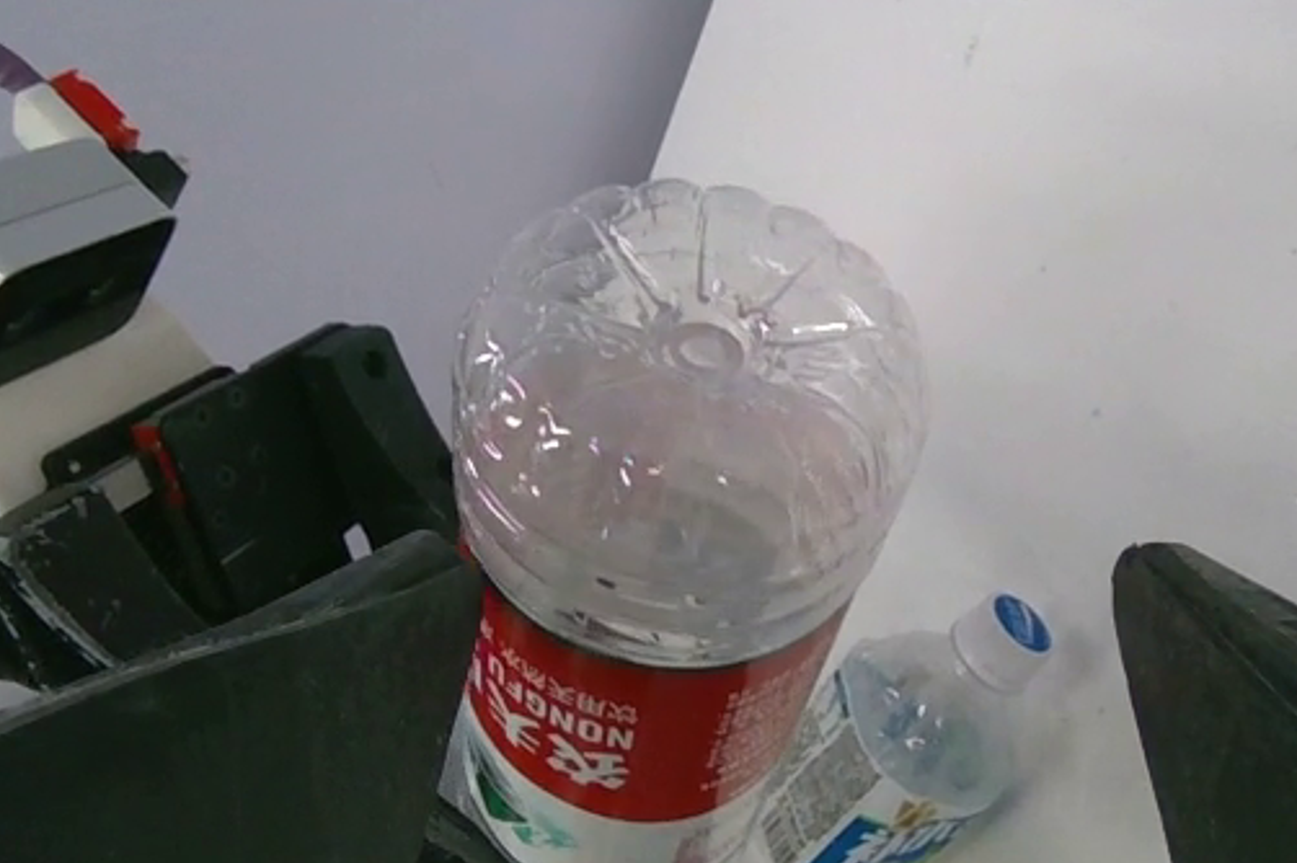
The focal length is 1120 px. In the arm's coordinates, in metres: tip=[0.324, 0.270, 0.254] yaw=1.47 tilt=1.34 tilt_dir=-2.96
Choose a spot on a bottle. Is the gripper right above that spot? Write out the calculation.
Bottle: pixel (892, 771)
Where the gripper would land: (794, 553)
Gap right in the image ≈ -0.174 m (as if seen from straight overhead; perspective puts the point's pixel right of the landing spot)
Gap up in the image ≈ -0.021 m
Image right, in the arm's axes = (cos(yaw), sin(yaw)) = (cos(1.47), sin(1.47)) = (0.101, 0.995)
Image up, in the arm's axes = (-sin(yaw), cos(yaw)) = (-0.995, 0.101)
Move = gap right × image right + gap up × image up = -0.174 × (0.101, 0.995) + (-0.021) × (-0.995, 0.101) = (0.003, -0.175) m
Target = tip + move = (0.324, 0.270) + (0.003, -0.175) = (0.327, 0.095) m
Length of the move = √(0.003² + (-0.175)²) = 0.175 m
Lined up (within 0.02 m)? 0.175 ≥ 0.02, so no
